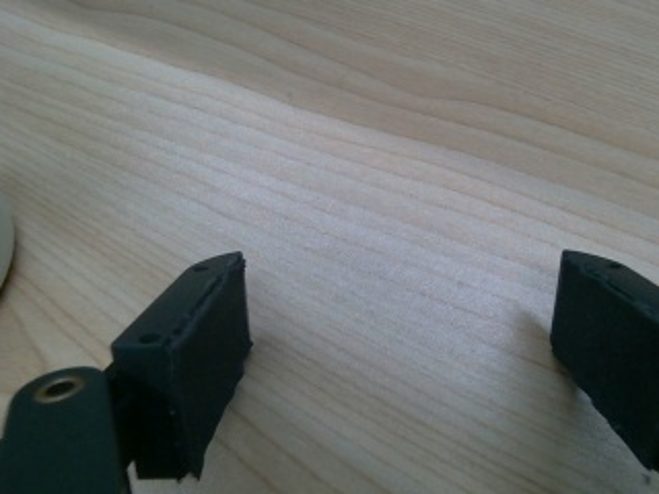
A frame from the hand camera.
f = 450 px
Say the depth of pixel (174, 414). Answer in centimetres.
6.4 cm

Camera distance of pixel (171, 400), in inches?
2.5 in

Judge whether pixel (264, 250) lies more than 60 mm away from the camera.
yes

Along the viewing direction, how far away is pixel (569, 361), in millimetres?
91 mm

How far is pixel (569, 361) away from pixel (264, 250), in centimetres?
7.8 cm

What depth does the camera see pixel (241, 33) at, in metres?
0.168 m

